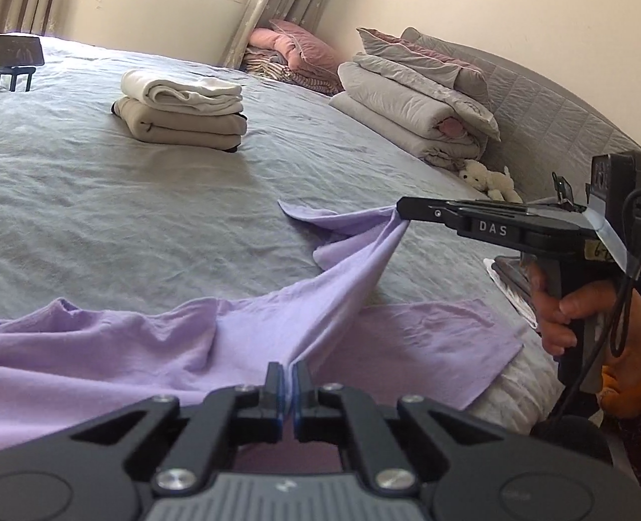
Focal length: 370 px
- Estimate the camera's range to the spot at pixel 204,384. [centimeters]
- ~19.9 cm
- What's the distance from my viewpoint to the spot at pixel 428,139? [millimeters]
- ~1377 mm
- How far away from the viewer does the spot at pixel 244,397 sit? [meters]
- ~0.099 m
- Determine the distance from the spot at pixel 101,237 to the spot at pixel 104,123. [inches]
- ~13.0 in
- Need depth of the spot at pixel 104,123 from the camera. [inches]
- ~19.6 in
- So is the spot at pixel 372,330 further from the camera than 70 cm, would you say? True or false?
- False
